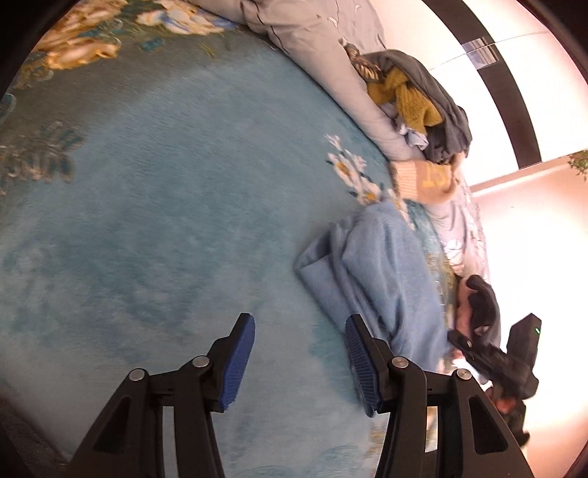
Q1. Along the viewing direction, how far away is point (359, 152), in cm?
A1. The depth is 32.5cm.

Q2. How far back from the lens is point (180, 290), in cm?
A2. I'd estimate 13.0cm.

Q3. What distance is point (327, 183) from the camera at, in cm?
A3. About 25.1cm from the camera.

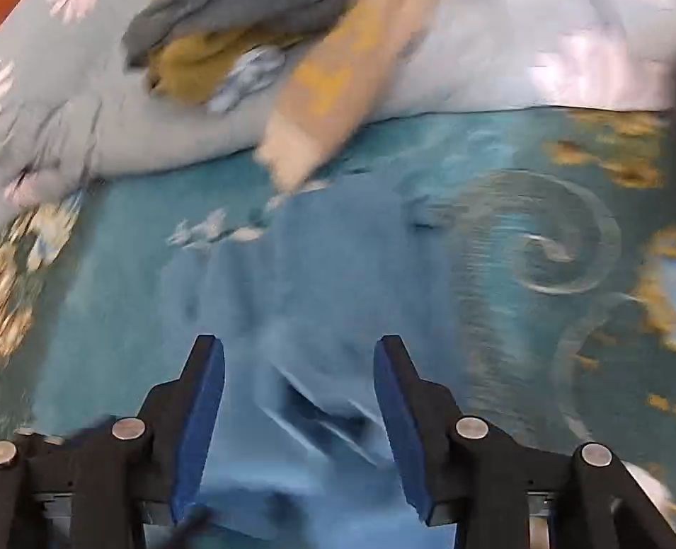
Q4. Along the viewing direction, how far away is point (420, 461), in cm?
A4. The depth is 8.0cm.

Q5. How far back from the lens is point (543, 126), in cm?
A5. I'd estimate 28.7cm.

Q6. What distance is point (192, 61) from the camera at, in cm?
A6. About 37.7cm from the camera.

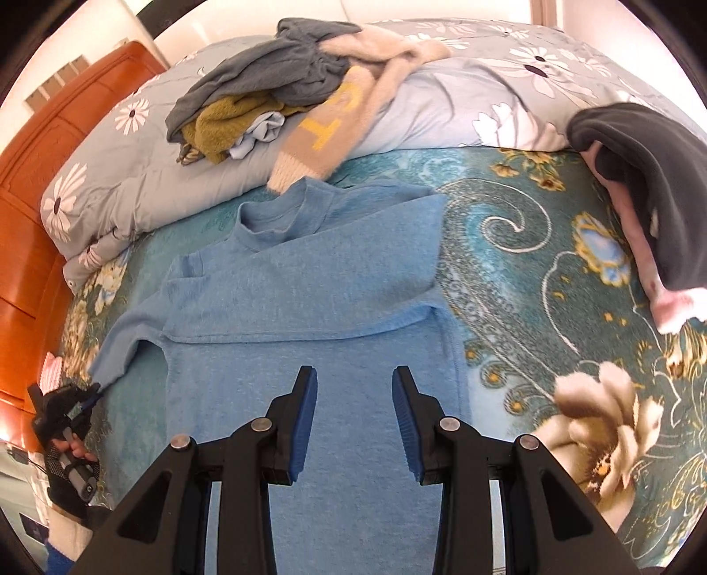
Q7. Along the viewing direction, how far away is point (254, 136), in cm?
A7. The depth is 29.6cm.

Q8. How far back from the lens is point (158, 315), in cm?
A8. I'd estimate 30.3cm.

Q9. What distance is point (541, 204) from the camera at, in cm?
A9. About 21.1cm from the camera.

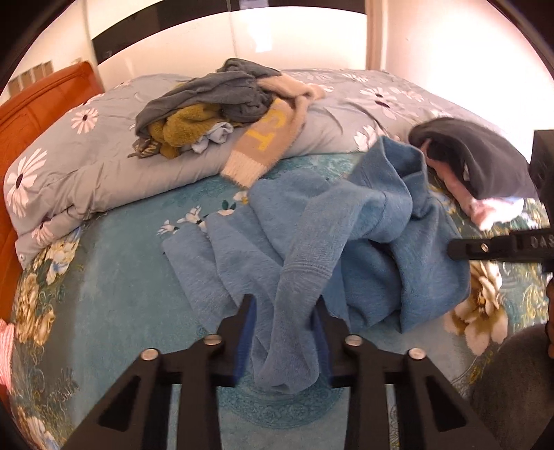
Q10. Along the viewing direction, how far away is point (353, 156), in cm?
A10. The depth is 37.9cm.

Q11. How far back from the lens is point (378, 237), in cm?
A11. I'd estimate 14.0cm.

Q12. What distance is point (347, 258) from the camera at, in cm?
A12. About 16.9cm from the camera.

